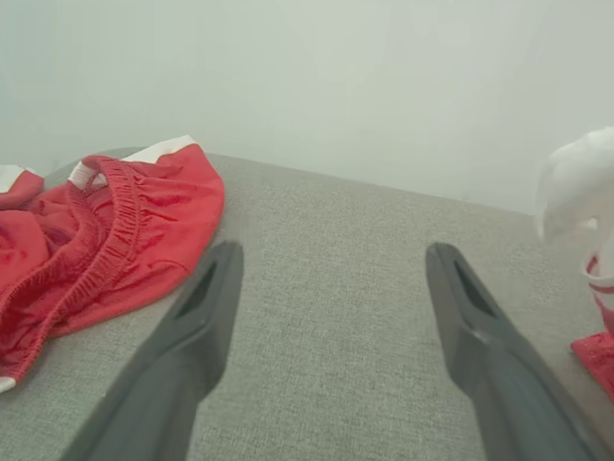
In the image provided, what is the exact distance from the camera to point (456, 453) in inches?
8.71

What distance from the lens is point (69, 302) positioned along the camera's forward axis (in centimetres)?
25.4

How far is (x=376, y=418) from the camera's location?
0.232 m

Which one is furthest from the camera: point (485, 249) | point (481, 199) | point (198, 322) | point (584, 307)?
point (481, 199)

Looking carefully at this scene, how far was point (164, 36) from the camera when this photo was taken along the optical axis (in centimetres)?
62.3

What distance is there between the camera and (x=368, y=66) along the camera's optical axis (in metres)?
0.595

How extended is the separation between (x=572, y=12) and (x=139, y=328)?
1.895 feet

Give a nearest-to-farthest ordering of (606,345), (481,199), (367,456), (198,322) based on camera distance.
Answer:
1. (198,322)
2. (367,456)
3. (606,345)
4. (481,199)

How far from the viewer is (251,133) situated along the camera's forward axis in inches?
26.32

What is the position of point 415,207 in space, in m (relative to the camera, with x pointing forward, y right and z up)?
(0.431, 0.101, 0.022)

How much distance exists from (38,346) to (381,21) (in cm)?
51.5

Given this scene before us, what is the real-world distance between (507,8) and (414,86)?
0.141 metres

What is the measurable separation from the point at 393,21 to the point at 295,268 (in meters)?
0.393

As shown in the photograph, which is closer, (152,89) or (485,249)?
(485,249)

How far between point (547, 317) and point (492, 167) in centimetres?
36.8

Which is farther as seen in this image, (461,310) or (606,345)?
(606,345)

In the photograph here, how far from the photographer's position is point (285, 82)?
0.624 meters

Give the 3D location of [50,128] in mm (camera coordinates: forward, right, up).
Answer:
(725, -407, 163)

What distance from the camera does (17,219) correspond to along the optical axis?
0.283 m

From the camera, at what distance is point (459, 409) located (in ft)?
0.787

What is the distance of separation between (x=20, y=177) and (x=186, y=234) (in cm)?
17.8

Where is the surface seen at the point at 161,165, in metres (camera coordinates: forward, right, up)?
(0.384, -0.121, 0.054)

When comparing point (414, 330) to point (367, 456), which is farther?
point (414, 330)
